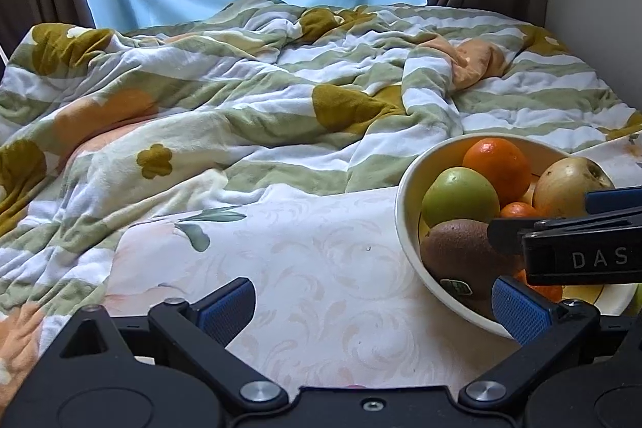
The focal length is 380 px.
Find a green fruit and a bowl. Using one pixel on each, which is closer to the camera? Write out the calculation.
Green fruit: pixel (459, 193), depth ~ 25.5 cm
Bowl: pixel (610, 300), depth ~ 22.5 cm
Compare the depths: 22.5 < 25.5
Closer to the camera: bowl
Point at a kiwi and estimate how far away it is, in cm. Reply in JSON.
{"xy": [459, 256], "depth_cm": 22.1}
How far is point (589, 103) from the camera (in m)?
0.778
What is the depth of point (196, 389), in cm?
5.8
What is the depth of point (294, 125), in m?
0.650
